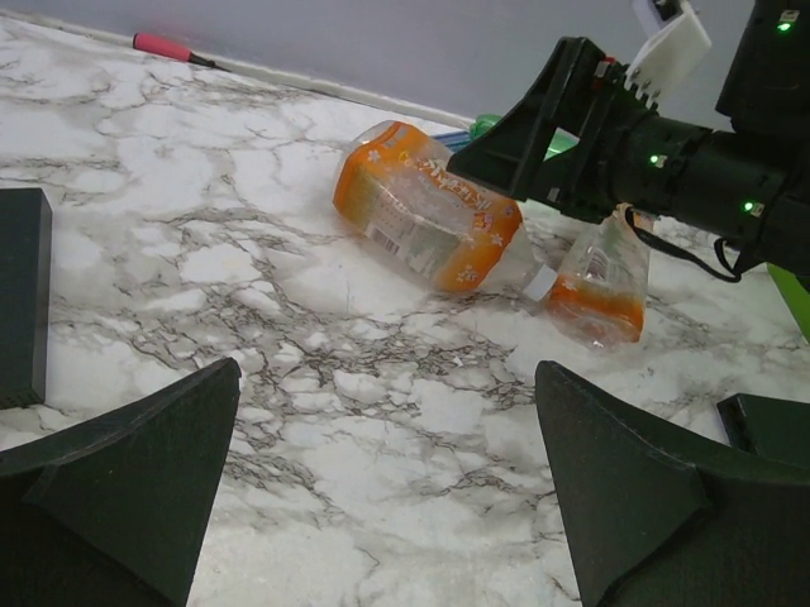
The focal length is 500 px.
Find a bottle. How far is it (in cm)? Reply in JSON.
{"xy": [443, 224], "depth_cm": 39.1}
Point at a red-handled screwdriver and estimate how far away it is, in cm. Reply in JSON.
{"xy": [147, 43], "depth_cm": 50.6}
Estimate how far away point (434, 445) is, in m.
0.354
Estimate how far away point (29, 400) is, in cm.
29.6
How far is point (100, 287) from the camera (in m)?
0.353
